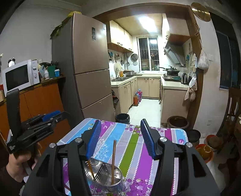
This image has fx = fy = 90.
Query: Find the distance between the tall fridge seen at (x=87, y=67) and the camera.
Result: 86.5 cm
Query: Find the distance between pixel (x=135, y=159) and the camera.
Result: 35.7 cm
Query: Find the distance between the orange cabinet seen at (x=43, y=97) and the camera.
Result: 67.0 cm
